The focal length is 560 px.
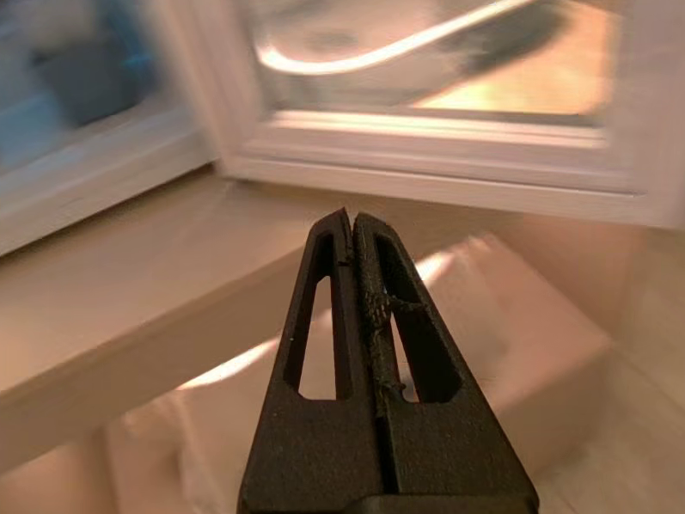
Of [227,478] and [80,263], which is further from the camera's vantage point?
[227,478]

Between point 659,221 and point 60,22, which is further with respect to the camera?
point 60,22

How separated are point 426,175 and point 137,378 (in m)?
0.291

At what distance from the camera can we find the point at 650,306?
1399 millimetres

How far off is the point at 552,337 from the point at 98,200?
0.726 m

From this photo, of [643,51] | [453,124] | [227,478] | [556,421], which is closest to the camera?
[643,51]

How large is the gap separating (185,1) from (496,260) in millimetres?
783

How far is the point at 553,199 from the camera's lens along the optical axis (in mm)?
391

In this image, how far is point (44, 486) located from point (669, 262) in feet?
4.842

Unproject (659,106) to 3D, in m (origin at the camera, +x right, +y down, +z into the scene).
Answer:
(0.178, -0.085, 0.326)

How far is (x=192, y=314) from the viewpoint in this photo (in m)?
0.447

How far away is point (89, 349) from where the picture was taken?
16.59 inches

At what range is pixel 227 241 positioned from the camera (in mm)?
481

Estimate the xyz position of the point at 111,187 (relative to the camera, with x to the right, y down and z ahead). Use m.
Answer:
(-0.219, -0.065, 0.516)

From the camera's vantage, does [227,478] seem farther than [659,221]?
Yes

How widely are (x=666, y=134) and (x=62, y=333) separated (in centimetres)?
44.6

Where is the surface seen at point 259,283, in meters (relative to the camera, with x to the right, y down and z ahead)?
(-0.070, 0.022, 0.461)

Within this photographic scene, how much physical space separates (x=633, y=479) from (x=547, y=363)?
1.505ft

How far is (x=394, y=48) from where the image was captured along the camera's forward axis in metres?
0.553

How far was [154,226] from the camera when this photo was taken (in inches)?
20.14

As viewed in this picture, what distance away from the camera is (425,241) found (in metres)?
0.530

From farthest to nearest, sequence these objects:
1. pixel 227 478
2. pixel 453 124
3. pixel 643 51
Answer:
pixel 227 478 → pixel 453 124 → pixel 643 51

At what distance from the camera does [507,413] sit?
87.5 centimetres
